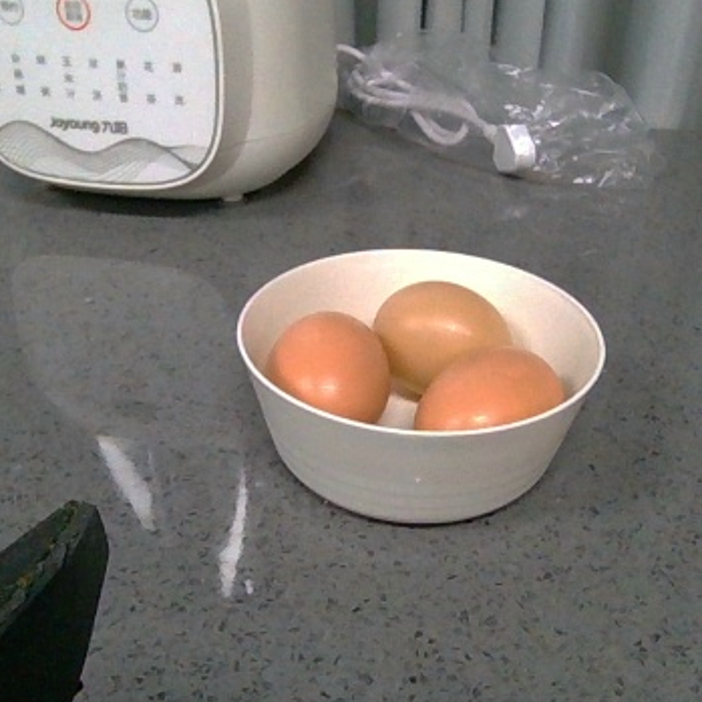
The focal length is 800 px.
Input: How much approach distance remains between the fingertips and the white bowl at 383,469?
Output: 4.1 in.
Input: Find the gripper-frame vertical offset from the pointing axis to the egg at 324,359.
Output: Down 2.5 in.
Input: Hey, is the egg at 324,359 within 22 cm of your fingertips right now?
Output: Yes.
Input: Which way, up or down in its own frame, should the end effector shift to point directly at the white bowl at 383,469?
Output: Down.
